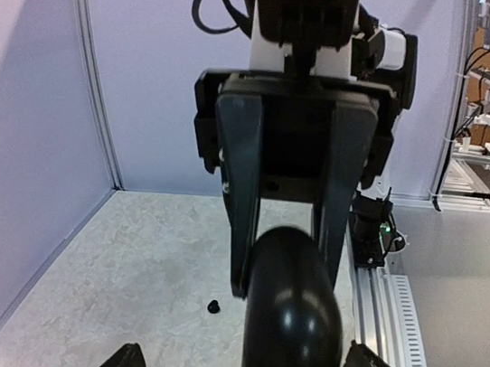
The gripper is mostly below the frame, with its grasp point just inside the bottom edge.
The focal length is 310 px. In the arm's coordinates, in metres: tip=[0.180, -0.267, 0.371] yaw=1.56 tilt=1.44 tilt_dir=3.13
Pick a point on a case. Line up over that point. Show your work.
Case: pixel (291, 327)
Going straight down, the gripper lands at: (244, 363)
Gap right in the image ~ 0.011 m
Gap up in the image ~ -0.013 m, after correcting for the viewing angle (in raw pixels, the point is above the landing spot)
Image right, in the arm's axes = (cos(yaw), sin(yaw)) = (cos(1.56), sin(1.56)) = (0.011, 1.000)
Image up, in the arm's axes = (-sin(yaw), cos(yaw)) = (-1.000, 0.011)
Move = gap right * image right + gap up * image up = 0.011 * (0.011, 1.000) + (-0.013) * (-1.000, 0.011) = (0.013, 0.011) m
Goal = tip + move = (0.180, -0.267) + (0.013, 0.011) = (0.193, -0.256) m
Length of the move = sqrt(0.013**2 + 0.011**2) = 0.017 m
Lined up before moving (within 0.02 m)? 0.017 < 0.02, so yes
